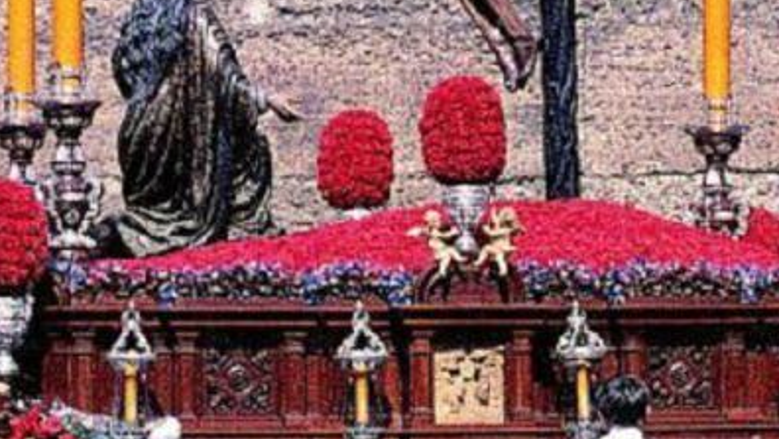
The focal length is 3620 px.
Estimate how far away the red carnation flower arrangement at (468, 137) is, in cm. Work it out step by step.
Endpoints: (462, 74), (462, 185)
True size ≈ 36.1 cm
Size in pixels = 185 - 74 = 111 px
Distance from the camera = focal length · true size / size in pixels = 3620 · 36.1 / 111 = 1177.3 cm
